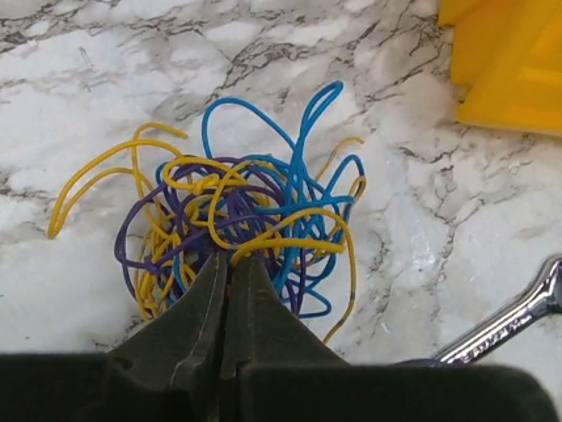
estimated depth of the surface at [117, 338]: 20 cm
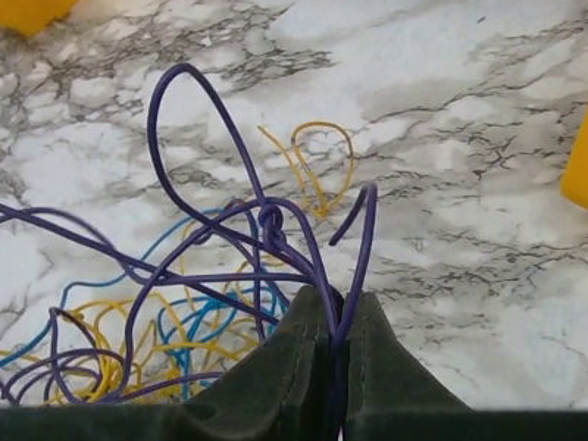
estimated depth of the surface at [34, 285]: 34 cm
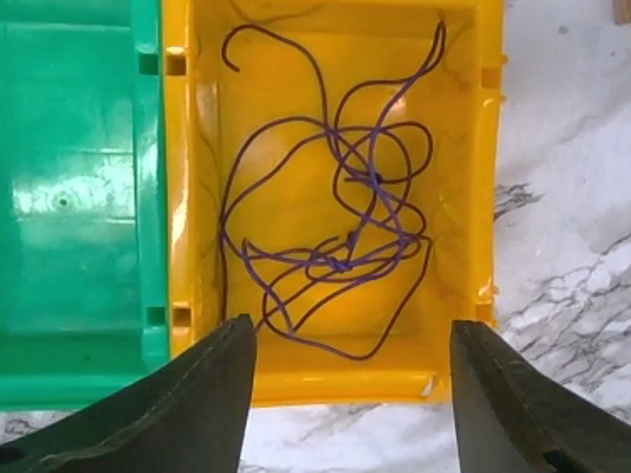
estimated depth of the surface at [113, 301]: 32 cm
